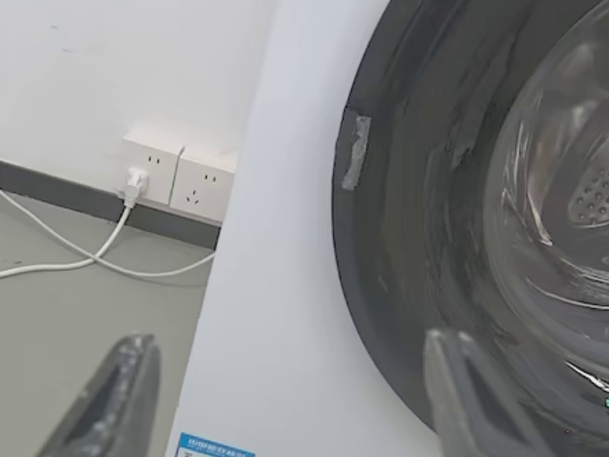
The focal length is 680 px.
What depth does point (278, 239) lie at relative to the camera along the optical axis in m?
0.495

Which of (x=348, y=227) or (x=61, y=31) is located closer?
(x=348, y=227)

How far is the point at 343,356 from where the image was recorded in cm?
53.4

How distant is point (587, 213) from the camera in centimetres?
50.2

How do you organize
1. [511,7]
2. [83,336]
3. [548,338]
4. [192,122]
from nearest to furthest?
[511,7] → [548,338] → [83,336] → [192,122]

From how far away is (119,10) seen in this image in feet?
3.571

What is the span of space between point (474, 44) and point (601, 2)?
78 mm

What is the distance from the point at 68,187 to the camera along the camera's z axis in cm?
123.9

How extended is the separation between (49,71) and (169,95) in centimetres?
20.0

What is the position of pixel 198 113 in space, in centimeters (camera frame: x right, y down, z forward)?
(-17.7, -18.8, 115.7)

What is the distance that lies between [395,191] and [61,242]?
84.3cm

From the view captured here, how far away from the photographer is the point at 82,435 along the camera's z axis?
3.06 inches

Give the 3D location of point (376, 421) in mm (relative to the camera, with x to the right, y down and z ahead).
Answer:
(61, 165, 565)

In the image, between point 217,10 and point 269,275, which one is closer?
point 269,275

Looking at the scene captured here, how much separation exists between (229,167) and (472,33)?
79.0 cm

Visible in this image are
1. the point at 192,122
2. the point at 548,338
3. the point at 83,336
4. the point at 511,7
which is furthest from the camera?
the point at 192,122

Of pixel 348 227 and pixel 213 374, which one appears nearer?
pixel 348 227

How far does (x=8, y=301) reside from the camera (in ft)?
3.166

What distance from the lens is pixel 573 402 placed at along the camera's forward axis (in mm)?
498

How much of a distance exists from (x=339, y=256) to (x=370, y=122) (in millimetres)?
94

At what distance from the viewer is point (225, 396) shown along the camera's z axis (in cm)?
57.1

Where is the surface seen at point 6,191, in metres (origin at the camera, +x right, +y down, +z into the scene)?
(-0.540, -0.066, 1.241)

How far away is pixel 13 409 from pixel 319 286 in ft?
1.578
